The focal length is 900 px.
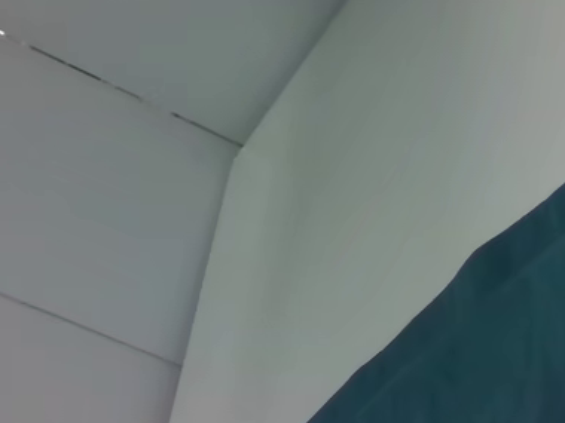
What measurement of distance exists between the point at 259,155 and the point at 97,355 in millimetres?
345

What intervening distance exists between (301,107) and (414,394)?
615 millimetres

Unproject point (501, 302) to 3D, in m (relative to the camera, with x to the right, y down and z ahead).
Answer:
(0.120, 0.050, 0.503)

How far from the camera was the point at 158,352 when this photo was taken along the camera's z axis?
112.2 centimetres

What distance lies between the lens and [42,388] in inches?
40.67

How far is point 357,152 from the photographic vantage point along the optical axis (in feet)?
2.754

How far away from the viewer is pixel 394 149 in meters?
0.755

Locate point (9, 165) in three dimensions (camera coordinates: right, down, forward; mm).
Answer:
(-357, -60, 1165)

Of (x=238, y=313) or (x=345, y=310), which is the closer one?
(x=345, y=310)

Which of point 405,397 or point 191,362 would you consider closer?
point 405,397

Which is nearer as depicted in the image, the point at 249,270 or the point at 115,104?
the point at 249,270

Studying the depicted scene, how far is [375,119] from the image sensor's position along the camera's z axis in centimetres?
83.3

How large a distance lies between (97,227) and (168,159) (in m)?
0.167

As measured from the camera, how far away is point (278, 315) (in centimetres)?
85.4

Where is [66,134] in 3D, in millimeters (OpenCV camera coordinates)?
(-298, -107, 1228)

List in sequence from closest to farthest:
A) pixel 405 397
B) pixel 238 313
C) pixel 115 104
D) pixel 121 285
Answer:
1. pixel 405 397
2. pixel 238 313
3. pixel 121 285
4. pixel 115 104

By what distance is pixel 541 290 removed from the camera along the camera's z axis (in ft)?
1.550

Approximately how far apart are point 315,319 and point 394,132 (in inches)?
6.79

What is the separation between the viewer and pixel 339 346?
0.688m

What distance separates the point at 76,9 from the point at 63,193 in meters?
0.250

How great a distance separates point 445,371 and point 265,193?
594mm

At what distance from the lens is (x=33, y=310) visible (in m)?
1.079

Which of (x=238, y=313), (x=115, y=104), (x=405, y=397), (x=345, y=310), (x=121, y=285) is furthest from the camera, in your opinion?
(x=115, y=104)
